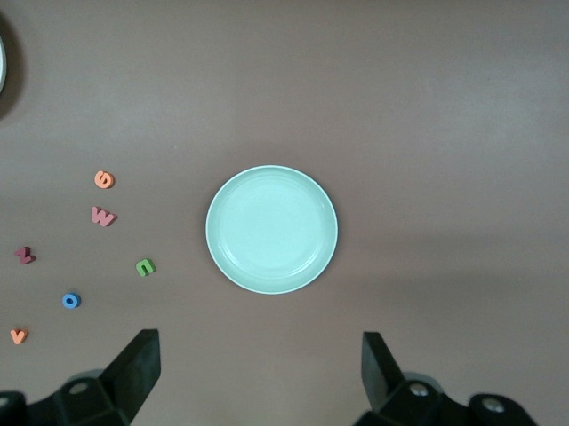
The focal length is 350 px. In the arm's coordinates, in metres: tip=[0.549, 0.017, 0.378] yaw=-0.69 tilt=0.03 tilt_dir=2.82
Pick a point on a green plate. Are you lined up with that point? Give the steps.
Green plate: at (271, 229)
Spot straight below the gripper: (283, 222)
Offset right in the image: about -0.020 m
Offset up in the image: about -0.011 m
Image right, in the arm's axes = (cos(yaw), sin(yaw)) = (cos(-0.69), sin(-0.69)) = (0.771, -0.637)
Image up, in the arm's axes = (-sin(yaw), cos(yaw)) = (0.637, 0.771)
Move = offset right * image right + offset up * image up = -0.020 * (0.771, -0.637) + (-0.011) * (0.637, 0.771) = (-0.022, 0.004) m
Target = tip + move = (0.549, 0.017) + (-0.022, 0.004) = (0.527, 0.021) m
Length of the move = sqrt((-0.022)^2 + 0.004^2) = 0.022 m
Lined up (within 0.02 m)? 0.022 >= 0.02, so no
